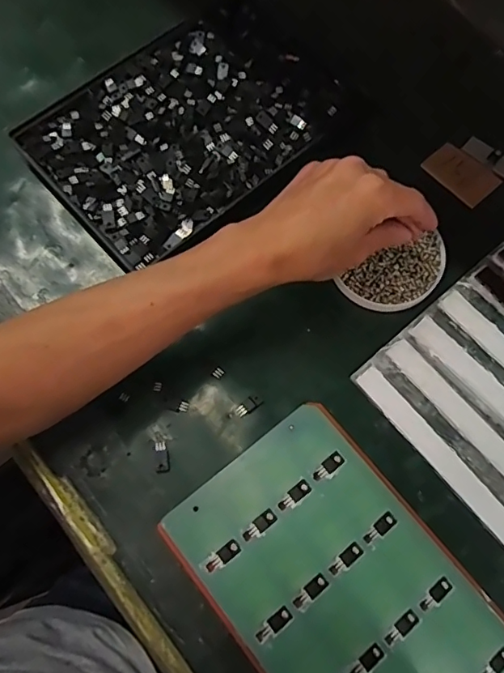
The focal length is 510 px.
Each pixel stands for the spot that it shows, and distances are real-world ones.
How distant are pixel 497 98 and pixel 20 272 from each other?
590 mm

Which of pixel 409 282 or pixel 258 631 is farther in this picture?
pixel 409 282

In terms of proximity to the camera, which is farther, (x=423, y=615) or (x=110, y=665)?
(x=110, y=665)

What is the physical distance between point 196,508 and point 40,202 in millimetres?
315

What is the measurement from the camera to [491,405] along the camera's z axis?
0.40 m

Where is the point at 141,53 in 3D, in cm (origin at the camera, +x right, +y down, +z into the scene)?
(-10.6, -27.4, 51.6)

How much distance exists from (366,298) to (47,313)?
0.822ft

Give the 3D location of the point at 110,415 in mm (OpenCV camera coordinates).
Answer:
(-114, 64, 411)

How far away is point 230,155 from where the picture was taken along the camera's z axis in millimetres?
476

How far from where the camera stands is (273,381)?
1.366 feet

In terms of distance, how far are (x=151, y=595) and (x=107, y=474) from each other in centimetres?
9.4

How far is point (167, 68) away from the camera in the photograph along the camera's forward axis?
51.3cm

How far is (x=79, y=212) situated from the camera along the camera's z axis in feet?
1.54

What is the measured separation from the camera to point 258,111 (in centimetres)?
49.9

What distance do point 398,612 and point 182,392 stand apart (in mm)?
225

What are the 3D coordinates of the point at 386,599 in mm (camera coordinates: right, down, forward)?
(90, 177, 329)

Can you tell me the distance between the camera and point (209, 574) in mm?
340

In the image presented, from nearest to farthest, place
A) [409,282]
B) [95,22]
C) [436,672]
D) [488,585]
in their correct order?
1. [436,672]
2. [488,585]
3. [409,282]
4. [95,22]

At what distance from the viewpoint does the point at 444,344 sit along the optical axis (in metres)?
0.42

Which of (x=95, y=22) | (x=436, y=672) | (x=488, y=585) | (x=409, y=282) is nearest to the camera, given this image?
(x=436, y=672)

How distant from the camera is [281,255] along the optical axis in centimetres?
34.3

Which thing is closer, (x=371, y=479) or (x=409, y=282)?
(x=371, y=479)

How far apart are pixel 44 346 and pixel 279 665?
25.6cm
